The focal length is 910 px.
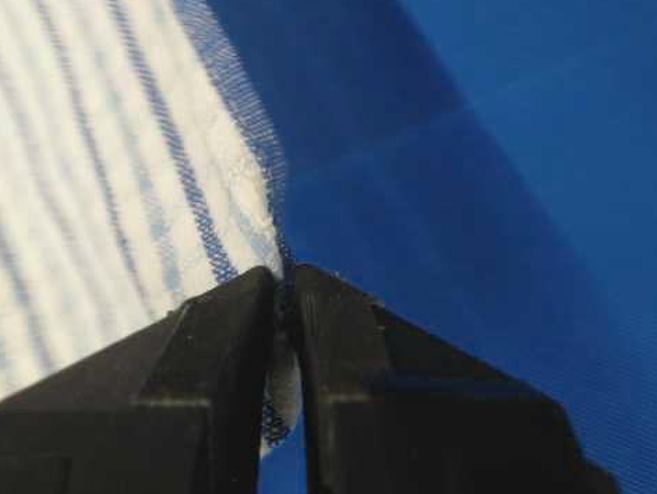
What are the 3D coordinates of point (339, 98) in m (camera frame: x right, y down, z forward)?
(0.003, -0.046, 0.281)

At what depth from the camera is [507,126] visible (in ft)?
0.91

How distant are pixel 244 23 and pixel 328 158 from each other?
58 millimetres

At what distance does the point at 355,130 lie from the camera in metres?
0.28

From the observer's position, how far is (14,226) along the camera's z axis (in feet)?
0.82

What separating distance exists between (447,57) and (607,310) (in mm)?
94

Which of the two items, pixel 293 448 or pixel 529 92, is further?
pixel 529 92

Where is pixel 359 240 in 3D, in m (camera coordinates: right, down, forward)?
(0.009, -0.002, 0.259)

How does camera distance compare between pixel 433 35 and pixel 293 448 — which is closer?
pixel 293 448

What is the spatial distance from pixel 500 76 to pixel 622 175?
0.05 metres

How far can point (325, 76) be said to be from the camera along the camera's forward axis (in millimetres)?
285

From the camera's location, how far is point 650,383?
0.24m

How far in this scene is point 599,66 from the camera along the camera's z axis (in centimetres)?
28.7

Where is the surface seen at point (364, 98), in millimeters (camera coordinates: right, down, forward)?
(11, -46, 281)

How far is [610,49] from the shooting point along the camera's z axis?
0.949ft

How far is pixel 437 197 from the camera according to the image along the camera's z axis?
0.872ft

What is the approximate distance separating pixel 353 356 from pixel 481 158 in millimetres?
179

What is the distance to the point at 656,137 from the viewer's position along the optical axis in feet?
0.90
